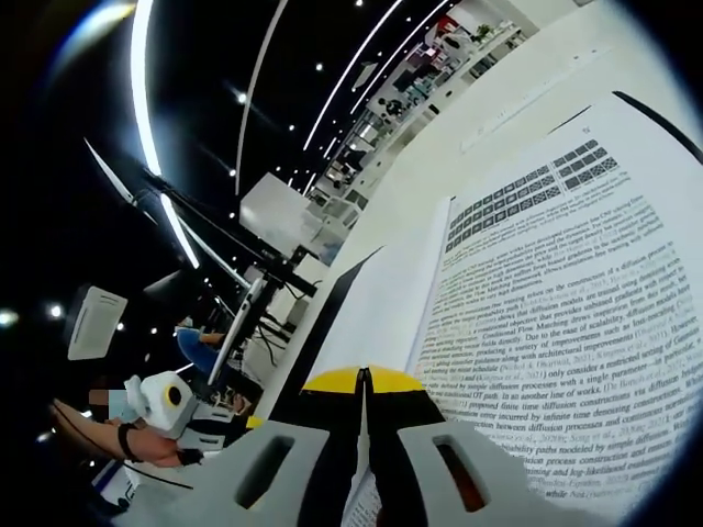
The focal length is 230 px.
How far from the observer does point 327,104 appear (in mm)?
4398

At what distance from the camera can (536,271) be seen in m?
0.088

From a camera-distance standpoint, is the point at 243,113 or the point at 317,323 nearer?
the point at 317,323

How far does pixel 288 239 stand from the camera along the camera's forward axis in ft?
14.453

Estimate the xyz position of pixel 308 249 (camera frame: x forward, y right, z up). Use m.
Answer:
(4.386, -1.009, 0.366)

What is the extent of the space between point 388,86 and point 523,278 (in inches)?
244.40

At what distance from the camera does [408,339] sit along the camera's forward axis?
0.150 m

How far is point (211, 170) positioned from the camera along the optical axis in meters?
3.075

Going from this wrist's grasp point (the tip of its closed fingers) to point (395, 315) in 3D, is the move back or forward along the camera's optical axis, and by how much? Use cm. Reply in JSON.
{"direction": "forward", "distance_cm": 6.1}

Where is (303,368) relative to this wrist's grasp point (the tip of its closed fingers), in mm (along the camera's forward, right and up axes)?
(195, -90, -88)

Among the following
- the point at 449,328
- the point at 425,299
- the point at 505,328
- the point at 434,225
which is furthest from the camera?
the point at 434,225

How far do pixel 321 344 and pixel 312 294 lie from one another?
1.135ft

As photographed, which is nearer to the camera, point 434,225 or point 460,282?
point 460,282

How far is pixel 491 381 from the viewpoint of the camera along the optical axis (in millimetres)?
78

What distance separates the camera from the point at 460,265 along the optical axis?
14.8cm

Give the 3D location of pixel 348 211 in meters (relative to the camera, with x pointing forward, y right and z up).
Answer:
(3.236, -0.169, 0.817)

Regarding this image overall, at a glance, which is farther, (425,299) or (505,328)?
(425,299)

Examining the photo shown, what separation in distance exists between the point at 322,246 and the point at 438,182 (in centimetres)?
409.6

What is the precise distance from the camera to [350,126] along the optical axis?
511.1cm

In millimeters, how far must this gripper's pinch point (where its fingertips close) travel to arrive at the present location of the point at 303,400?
58

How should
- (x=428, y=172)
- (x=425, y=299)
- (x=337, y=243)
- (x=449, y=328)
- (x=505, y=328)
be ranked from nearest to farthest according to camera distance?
(x=505, y=328)
(x=449, y=328)
(x=425, y=299)
(x=428, y=172)
(x=337, y=243)

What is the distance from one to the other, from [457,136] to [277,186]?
4.914 metres

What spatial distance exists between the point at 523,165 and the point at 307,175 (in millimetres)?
5929

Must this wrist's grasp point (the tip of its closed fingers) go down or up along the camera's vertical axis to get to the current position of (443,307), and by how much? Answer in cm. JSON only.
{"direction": "up", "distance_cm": 3.7}

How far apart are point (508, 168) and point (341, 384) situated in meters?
0.196

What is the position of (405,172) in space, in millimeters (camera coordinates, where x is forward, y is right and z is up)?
(558, 117, 248)

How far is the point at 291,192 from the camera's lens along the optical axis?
462.3 cm
